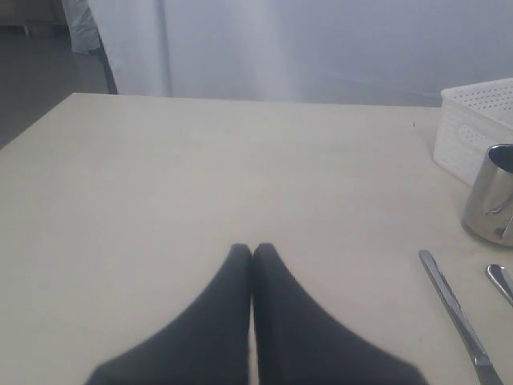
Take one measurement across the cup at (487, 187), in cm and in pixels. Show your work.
Actual size ≈ 8.7 cm
Edge pixels: (487, 149), (487, 241)
Size in pixels = 241 − 149 = 92 px
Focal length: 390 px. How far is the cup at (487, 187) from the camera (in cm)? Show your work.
Depth = focal length × actual size ÷ size in pixels = 390 × 8.7 ÷ 92 = 36.9 cm
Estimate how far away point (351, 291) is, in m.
0.332
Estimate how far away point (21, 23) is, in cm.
313.4
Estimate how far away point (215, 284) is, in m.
0.089
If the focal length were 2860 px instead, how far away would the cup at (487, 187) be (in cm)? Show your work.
Depth = focal length × actual size ÷ size in pixels = 2860 × 8.7 ÷ 92 = 270.5 cm
